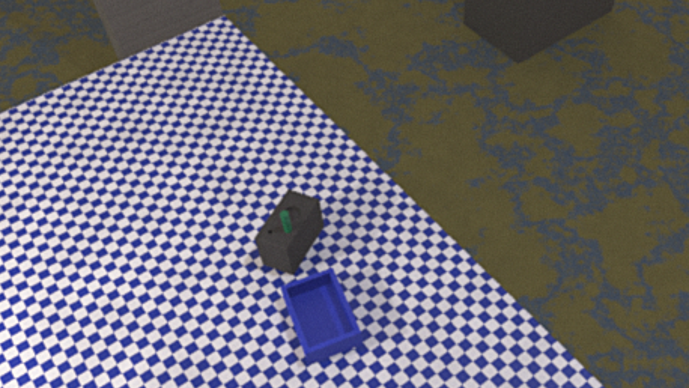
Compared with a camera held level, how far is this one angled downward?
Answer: Approx. 50 degrees
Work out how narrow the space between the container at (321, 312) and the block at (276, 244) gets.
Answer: Approx. 25 mm
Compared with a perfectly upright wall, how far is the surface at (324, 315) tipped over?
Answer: Approx. 90 degrees
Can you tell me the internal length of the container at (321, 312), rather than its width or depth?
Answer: Approx. 78 mm
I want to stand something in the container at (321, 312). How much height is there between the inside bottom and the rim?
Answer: Approx. 21 mm
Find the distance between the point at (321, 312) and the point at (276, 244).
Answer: Approx. 89 mm
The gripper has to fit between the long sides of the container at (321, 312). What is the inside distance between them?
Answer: Approx. 50 mm
